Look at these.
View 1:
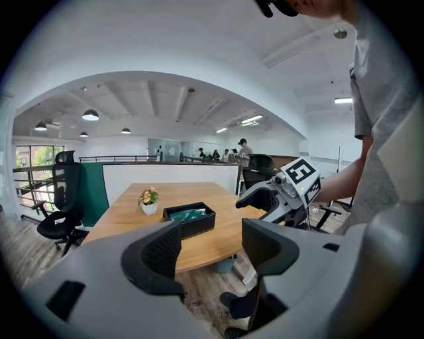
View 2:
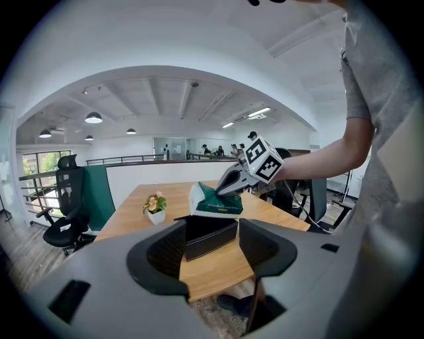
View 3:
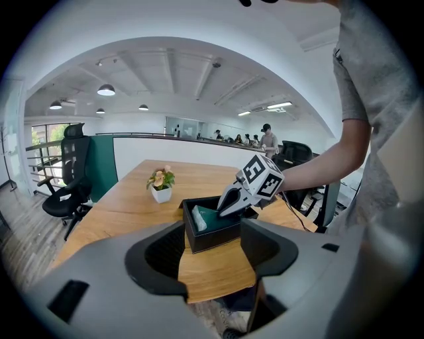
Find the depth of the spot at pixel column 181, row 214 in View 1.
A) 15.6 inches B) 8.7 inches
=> A) 15.6 inches
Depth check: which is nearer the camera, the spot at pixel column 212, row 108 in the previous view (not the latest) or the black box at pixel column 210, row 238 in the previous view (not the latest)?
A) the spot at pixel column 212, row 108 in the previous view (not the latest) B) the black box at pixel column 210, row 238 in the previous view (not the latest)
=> B) the black box at pixel column 210, row 238 in the previous view (not the latest)
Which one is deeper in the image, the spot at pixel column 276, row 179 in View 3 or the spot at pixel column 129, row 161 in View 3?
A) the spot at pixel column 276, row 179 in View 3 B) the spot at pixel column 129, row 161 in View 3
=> B) the spot at pixel column 129, row 161 in View 3
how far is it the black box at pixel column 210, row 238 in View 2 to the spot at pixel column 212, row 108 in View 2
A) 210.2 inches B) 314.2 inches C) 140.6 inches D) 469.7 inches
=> A) 210.2 inches
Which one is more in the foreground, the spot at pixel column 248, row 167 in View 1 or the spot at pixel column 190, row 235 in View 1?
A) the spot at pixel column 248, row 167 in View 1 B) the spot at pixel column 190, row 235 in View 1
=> B) the spot at pixel column 190, row 235 in View 1
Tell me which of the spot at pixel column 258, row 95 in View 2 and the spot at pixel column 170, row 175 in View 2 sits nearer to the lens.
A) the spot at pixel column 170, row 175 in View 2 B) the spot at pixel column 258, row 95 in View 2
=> A) the spot at pixel column 170, row 175 in View 2
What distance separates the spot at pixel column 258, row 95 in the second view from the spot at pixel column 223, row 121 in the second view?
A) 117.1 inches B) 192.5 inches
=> B) 192.5 inches
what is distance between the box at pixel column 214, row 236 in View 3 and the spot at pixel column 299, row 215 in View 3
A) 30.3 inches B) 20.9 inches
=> B) 20.9 inches
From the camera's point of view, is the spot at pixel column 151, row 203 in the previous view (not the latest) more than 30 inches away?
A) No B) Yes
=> A) No
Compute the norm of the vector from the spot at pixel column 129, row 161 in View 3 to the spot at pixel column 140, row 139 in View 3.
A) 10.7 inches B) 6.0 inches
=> A) 10.7 inches
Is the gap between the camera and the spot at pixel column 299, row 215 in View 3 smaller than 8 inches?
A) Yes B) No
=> B) No
